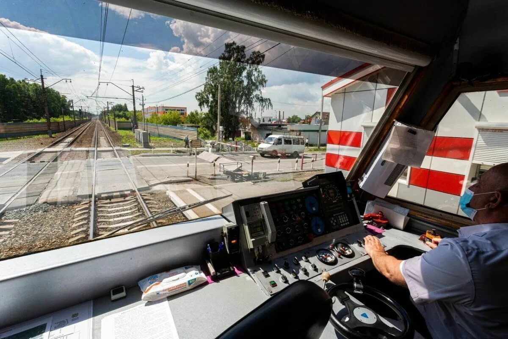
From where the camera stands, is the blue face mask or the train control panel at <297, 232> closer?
blue face mask

